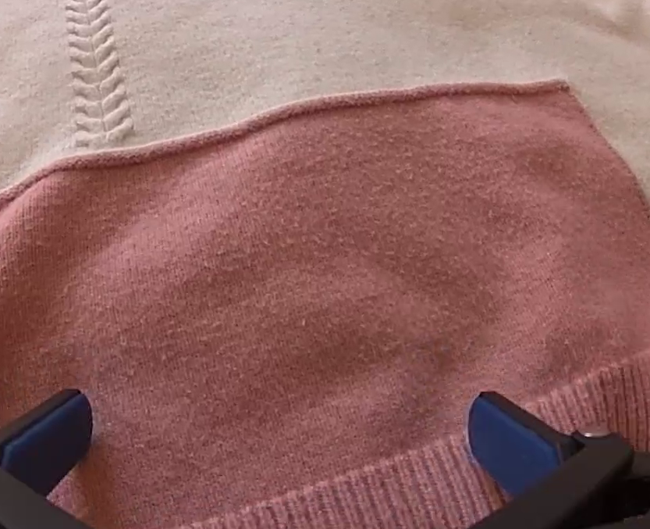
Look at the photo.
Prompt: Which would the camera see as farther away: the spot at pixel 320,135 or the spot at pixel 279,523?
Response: spot at pixel 320,135

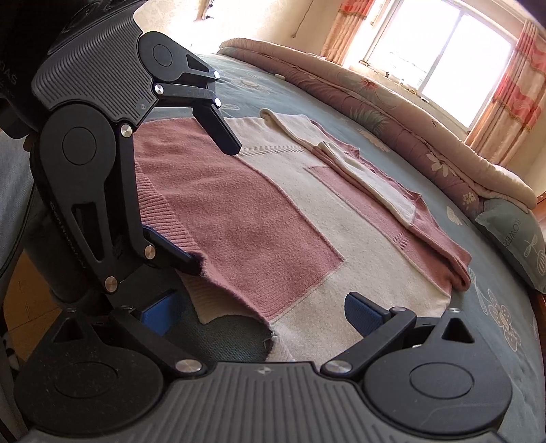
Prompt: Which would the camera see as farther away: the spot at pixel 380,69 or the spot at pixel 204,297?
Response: spot at pixel 380,69

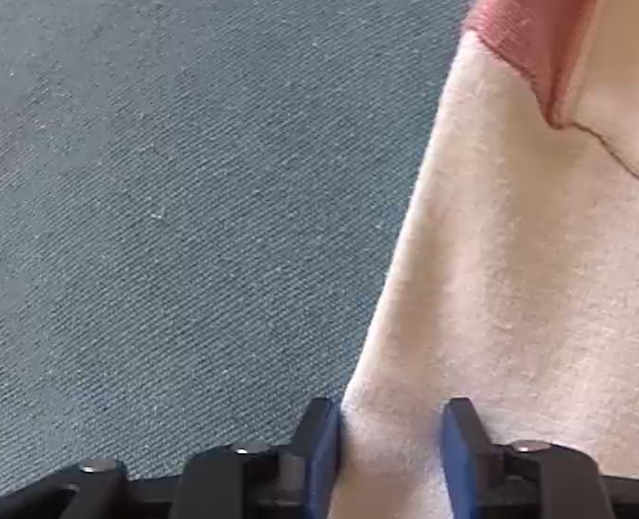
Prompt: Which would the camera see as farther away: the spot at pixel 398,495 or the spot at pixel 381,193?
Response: spot at pixel 381,193

